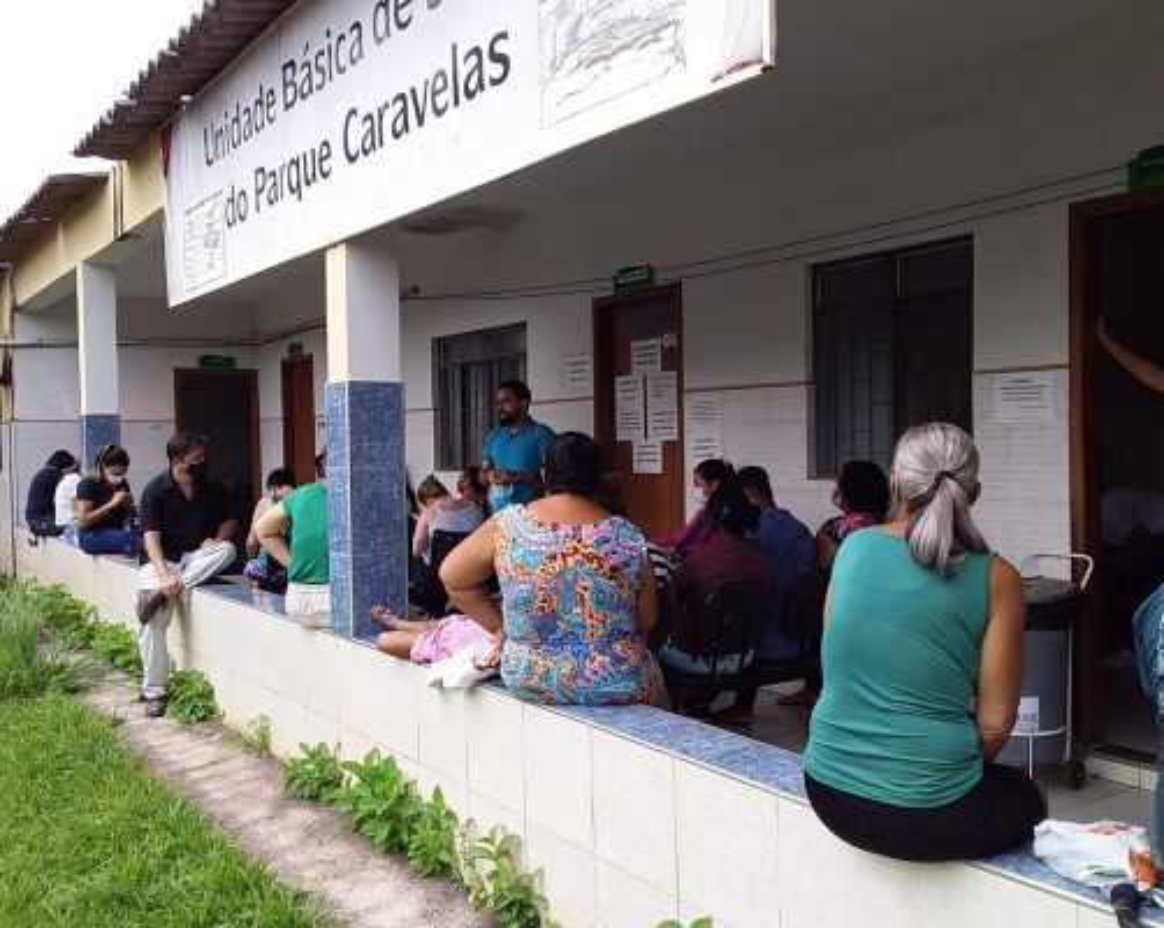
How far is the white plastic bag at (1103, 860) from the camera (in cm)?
222.9
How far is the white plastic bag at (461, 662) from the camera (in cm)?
421.5
